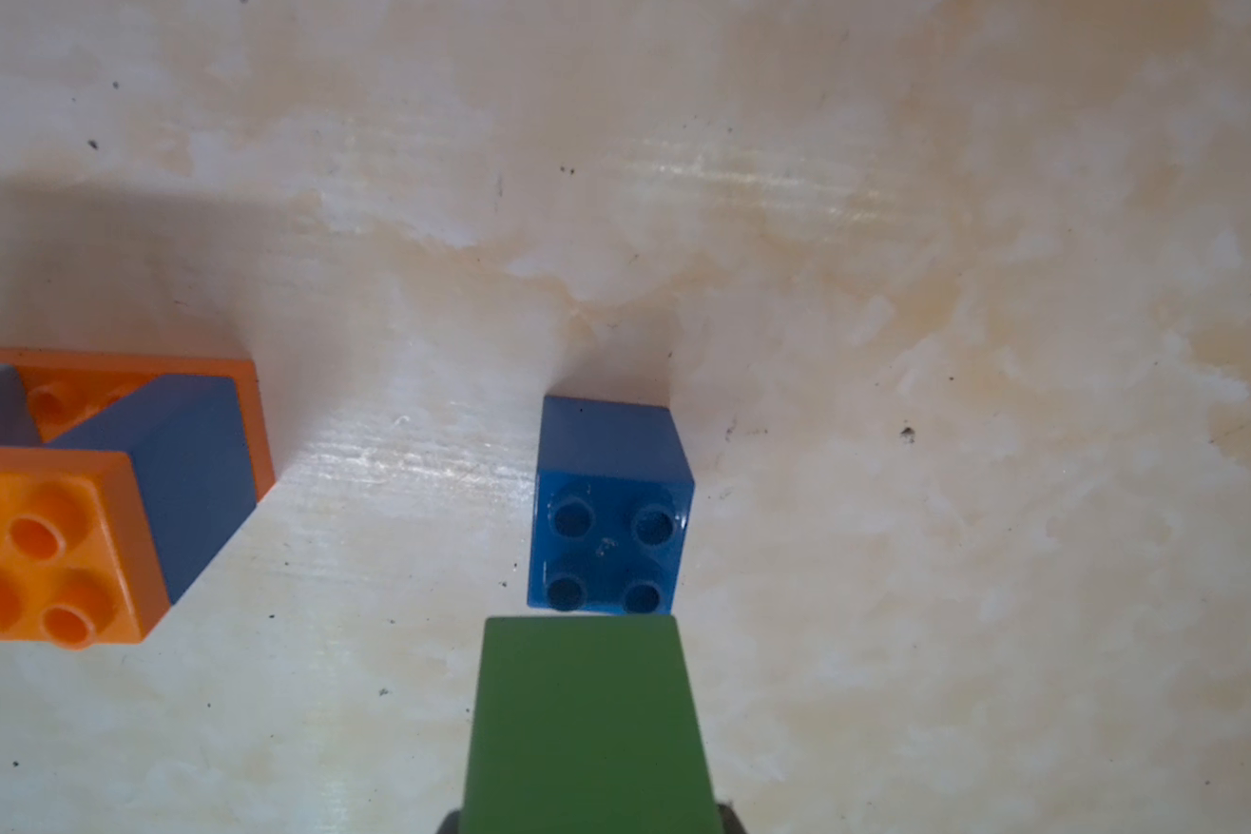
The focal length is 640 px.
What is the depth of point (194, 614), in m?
0.184
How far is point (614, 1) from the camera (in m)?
0.125
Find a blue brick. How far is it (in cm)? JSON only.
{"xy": [610, 513], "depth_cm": 11.8}
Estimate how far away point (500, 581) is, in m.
0.182
